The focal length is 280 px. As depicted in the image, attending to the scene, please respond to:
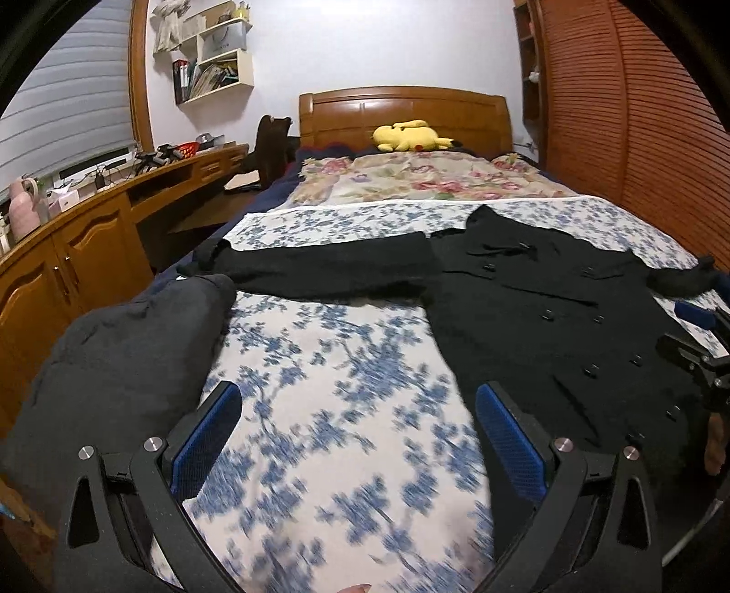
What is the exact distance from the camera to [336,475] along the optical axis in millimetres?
166

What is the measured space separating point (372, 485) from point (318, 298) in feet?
0.815

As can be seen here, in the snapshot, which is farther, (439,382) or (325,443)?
(439,382)

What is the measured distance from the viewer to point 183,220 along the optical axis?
43.50 inches

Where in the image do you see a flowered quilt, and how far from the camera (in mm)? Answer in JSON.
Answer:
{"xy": [424, 178], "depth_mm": 1010}

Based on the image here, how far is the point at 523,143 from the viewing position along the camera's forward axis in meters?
1.470

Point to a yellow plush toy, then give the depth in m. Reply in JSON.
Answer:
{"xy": [411, 137], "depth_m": 1.352}

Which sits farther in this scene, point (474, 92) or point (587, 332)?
point (474, 92)

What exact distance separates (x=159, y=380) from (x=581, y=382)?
391 mm

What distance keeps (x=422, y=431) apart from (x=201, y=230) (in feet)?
3.731

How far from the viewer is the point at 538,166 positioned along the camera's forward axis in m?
1.250

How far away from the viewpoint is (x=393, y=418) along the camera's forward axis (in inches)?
8.30

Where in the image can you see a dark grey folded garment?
[114, 365]

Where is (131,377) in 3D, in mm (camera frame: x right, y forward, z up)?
(-204, 188, -62)

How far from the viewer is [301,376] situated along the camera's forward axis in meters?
0.256

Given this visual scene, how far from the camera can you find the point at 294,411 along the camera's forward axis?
0.220m

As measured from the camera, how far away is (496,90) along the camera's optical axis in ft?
4.238

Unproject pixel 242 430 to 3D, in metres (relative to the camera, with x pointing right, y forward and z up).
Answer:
(-0.093, 0.201, -0.099)

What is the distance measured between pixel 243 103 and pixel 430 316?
1.953 meters

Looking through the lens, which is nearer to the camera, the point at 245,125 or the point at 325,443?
the point at 325,443

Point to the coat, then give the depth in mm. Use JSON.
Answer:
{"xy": [548, 329], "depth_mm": 269}
